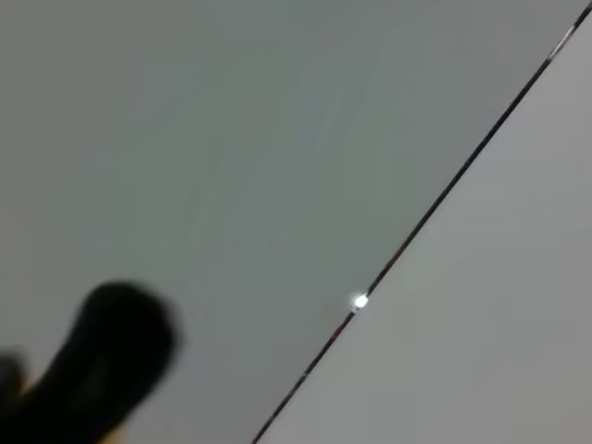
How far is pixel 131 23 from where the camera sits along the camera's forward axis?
26.29 inches

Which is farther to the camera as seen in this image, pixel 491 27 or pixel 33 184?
pixel 491 27

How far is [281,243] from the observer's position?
2.491 ft

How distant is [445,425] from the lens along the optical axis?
66.3 cm

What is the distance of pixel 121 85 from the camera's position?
2.196 ft

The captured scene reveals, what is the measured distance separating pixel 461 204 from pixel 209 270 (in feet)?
0.782

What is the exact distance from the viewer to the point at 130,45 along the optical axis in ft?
2.195

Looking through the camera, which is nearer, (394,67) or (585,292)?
(585,292)

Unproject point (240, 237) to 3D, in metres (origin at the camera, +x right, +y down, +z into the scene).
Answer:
(-0.045, 0.013, 0.739)

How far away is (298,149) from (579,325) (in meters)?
0.259

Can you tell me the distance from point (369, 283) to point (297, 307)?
0.074 meters

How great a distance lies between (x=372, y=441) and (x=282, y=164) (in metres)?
0.233

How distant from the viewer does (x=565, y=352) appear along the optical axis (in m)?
0.645

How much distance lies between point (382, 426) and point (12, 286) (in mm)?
297

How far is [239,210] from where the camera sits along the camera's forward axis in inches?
28.95

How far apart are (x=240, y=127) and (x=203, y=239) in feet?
0.312

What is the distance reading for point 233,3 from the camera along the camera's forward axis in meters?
0.708

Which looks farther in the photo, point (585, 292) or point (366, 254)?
point (366, 254)

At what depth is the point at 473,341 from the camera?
2.289 feet

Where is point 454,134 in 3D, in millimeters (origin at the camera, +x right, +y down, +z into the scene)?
(144, -80, 839)

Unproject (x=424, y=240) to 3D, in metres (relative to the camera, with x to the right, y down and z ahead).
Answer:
(0.113, 0.017, 0.809)
